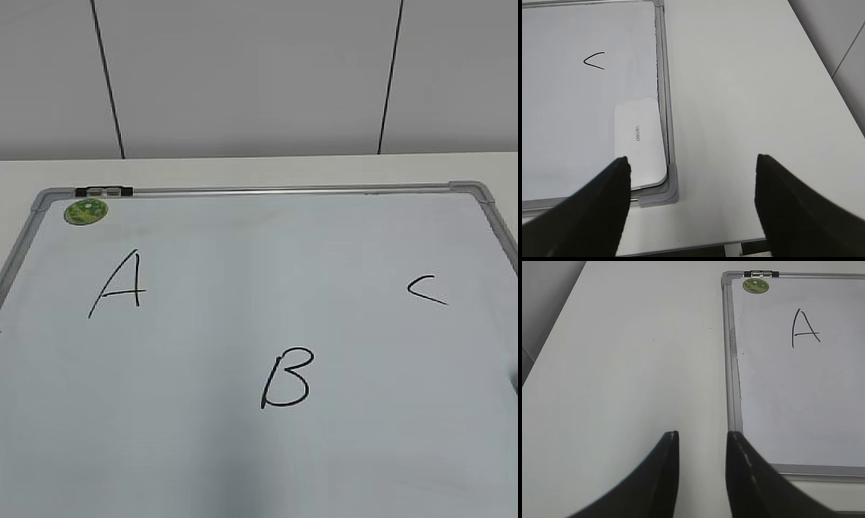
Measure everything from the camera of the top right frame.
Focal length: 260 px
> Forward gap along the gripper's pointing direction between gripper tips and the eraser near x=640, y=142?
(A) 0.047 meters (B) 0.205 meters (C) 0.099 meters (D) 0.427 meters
B
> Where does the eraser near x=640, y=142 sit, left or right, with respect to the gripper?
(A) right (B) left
B
